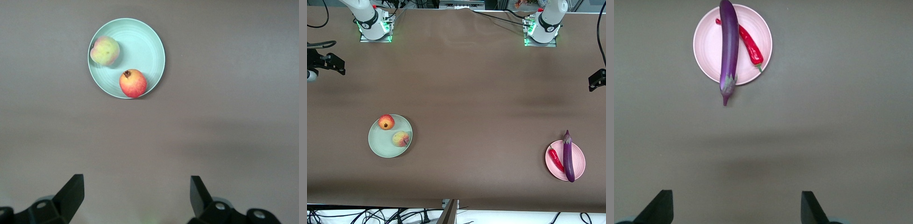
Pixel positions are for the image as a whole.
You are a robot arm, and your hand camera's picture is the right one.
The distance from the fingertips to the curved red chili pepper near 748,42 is 17 in.
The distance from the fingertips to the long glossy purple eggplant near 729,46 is 16 in.
